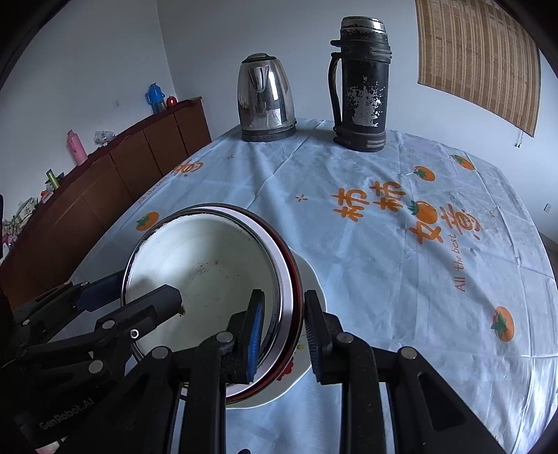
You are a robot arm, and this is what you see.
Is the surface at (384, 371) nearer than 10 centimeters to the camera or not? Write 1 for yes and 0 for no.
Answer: 1
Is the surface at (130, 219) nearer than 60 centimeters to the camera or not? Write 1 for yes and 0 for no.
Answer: 1
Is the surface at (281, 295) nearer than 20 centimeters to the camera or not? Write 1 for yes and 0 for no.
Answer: 1
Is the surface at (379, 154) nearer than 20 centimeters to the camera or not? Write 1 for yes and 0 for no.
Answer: 0
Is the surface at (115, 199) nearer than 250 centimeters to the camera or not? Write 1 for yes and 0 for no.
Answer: 1
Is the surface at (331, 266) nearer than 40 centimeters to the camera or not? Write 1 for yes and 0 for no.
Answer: 1
